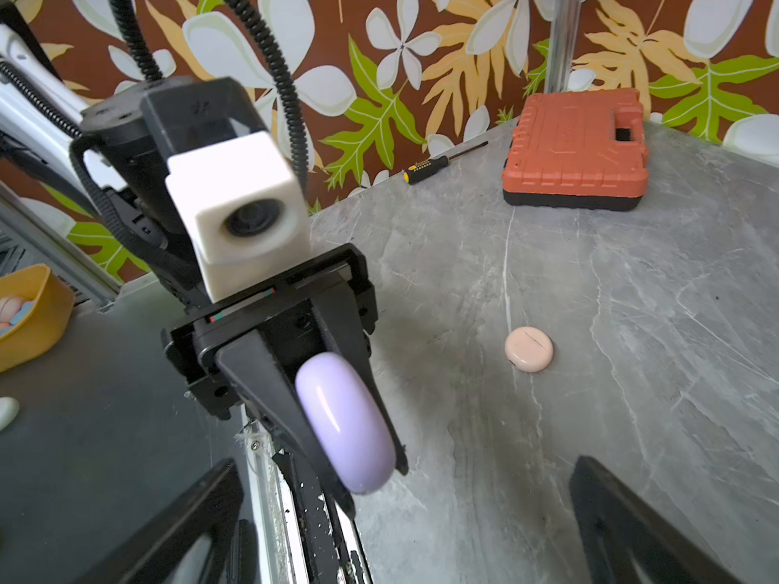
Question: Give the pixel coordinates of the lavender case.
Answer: 344,420

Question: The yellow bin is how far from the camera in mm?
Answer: 530 mm

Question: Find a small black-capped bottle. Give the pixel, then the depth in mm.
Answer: Not in the image

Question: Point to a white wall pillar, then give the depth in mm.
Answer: Not in frame

